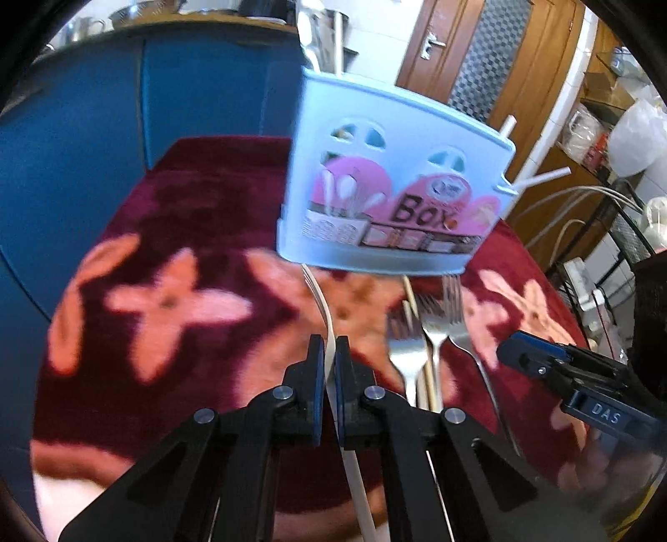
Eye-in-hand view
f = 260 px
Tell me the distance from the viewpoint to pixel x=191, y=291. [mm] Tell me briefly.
Pixel x=191, y=291 is at a depth of 156mm.
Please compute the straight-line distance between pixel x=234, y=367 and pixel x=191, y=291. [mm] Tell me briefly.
distance from pixel x=234, y=367 to pixel x=191, y=291 is roughly 64mm
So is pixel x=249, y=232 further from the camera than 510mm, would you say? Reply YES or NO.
NO
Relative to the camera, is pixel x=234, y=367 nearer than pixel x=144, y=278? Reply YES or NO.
YES
